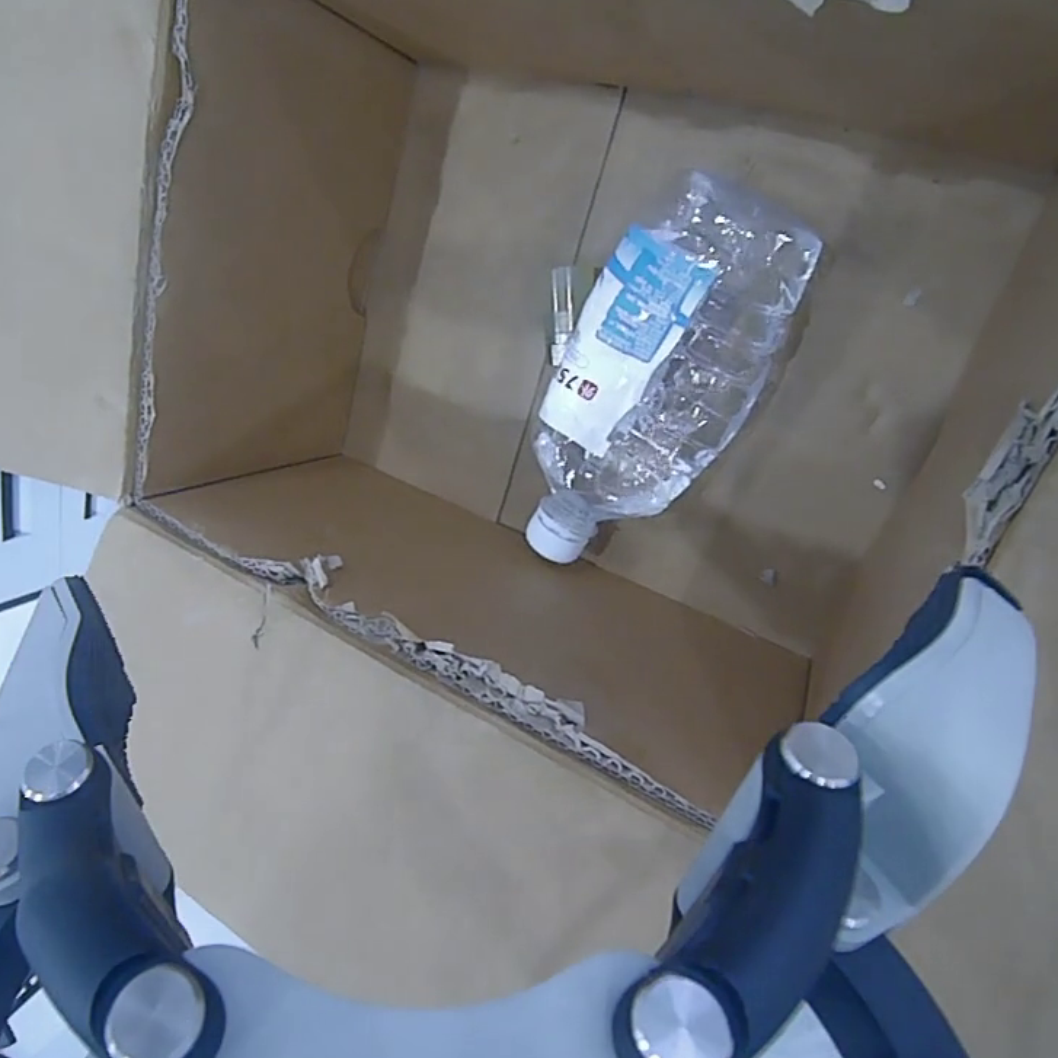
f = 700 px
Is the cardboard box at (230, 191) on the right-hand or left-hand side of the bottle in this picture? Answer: Left
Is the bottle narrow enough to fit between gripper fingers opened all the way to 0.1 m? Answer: Yes
